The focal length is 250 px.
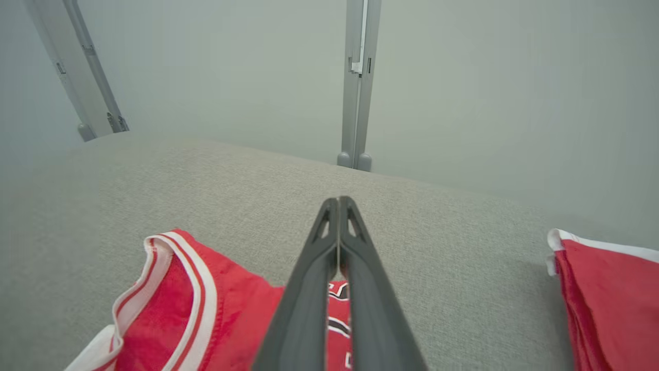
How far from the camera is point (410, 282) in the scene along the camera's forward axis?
25.2cm

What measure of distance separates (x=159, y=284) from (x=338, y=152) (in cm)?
64.0

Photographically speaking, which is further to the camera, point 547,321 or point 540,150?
point 540,150

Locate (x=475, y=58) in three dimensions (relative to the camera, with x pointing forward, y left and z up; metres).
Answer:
(0.548, -0.321, 0.277)

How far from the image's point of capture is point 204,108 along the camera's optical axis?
88.1cm

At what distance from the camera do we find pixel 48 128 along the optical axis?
842 mm

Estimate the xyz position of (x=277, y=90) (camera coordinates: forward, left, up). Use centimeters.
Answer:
(74.9, 15.0, 28.0)

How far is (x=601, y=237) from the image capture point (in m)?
0.334

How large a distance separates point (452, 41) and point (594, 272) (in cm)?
51.7

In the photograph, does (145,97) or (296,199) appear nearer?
(296,199)

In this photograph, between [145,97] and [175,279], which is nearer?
[175,279]

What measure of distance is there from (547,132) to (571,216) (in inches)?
11.38

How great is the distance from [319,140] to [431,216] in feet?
1.672

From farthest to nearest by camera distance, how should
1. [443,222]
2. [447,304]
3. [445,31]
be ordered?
[445,31]
[443,222]
[447,304]

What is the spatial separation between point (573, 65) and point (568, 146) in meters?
0.181

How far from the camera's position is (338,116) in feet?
2.382

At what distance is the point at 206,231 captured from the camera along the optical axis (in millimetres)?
297

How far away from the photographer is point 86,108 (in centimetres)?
95.8

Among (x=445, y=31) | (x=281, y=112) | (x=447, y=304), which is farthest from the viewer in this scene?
(x=281, y=112)

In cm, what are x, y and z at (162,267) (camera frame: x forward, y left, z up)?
(19.8, 13.1, -6.5)

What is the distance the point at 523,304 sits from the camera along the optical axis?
0.778 ft

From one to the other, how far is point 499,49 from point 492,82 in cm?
6.8

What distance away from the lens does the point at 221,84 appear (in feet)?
2.647
